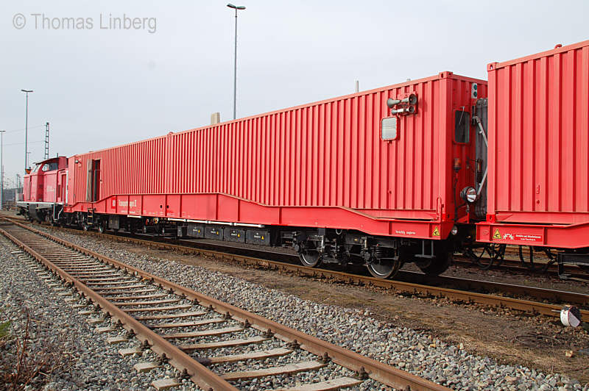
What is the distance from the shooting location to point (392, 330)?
546cm

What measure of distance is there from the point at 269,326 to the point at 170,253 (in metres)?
8.86

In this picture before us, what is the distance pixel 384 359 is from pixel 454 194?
3879 millimetres

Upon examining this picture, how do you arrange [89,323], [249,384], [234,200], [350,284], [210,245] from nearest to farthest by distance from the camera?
[249,384] → [89,323] → [350,284] → [234,200] → [210,245]

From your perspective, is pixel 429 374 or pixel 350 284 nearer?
pixel 429 374

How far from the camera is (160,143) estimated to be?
16.1 meters

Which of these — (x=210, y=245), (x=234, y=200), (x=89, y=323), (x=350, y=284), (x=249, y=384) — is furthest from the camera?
(x=210, y=245)

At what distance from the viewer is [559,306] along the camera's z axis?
652 cm

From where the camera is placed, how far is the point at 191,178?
1436 cm

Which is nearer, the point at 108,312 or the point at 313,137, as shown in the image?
the point at 108,312

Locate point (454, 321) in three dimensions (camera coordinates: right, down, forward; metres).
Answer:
(2.10, 1.66, 6.05)

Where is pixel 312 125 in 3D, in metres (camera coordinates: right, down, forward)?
(0.39, -1.54, 10.08)

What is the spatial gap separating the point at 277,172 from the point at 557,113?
6.25 m

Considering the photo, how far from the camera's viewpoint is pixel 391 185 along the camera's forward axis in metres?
8.37

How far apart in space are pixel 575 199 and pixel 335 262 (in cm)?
480

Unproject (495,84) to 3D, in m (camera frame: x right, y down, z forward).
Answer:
(2.98, -1.66, 6.86)

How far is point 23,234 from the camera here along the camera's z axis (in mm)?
19094

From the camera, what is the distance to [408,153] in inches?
319

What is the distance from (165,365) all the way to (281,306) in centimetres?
261

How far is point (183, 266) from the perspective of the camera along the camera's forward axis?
1047cm

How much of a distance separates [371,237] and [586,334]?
397cm

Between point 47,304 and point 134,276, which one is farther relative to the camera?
point 134,276

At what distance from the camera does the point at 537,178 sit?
6332 millimetres
